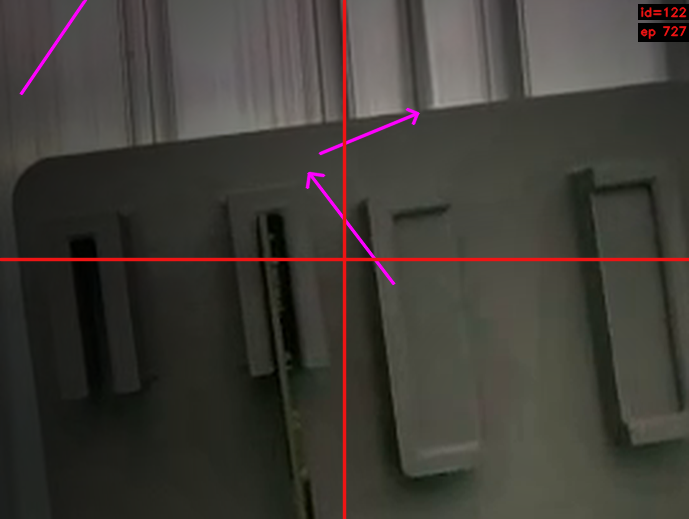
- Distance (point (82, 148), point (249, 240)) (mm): 48
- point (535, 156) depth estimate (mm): 222
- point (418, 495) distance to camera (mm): 216
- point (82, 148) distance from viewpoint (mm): 217
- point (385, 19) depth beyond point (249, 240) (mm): 31
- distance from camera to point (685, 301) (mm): 216
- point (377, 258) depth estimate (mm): 206
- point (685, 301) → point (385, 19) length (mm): 88
